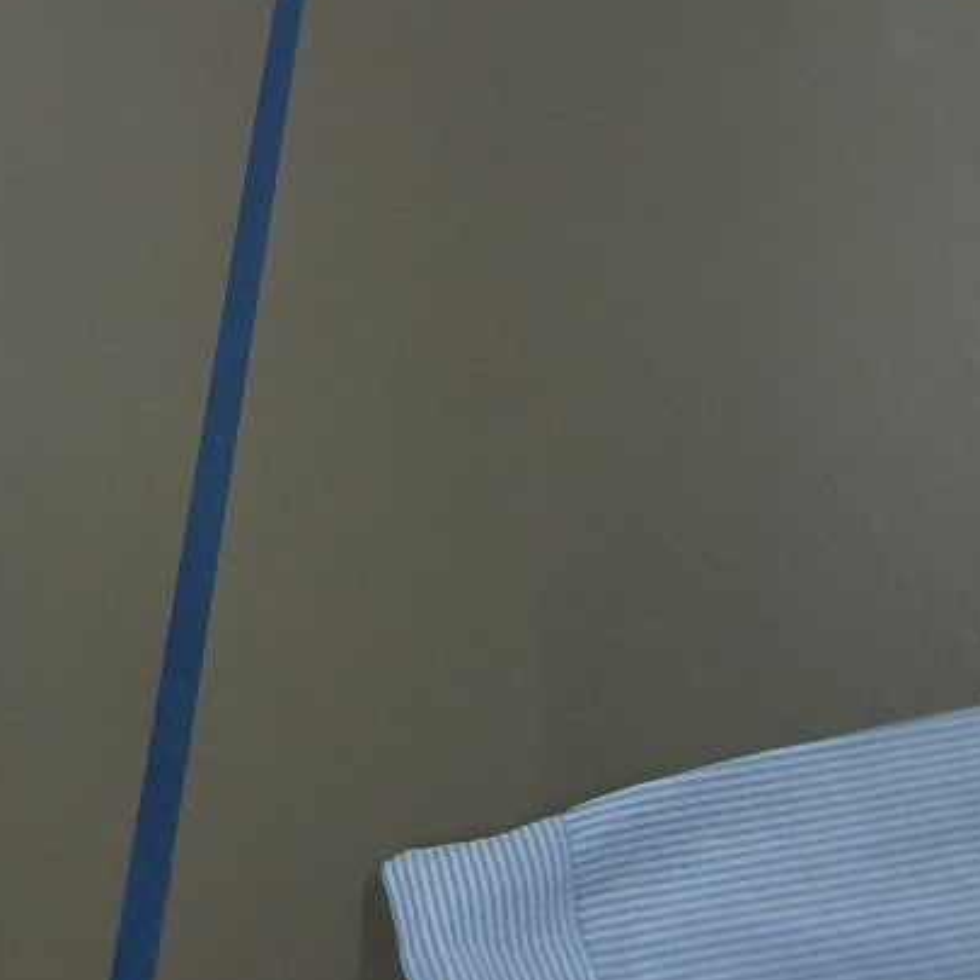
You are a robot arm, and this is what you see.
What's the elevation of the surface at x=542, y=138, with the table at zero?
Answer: 0.0 cm
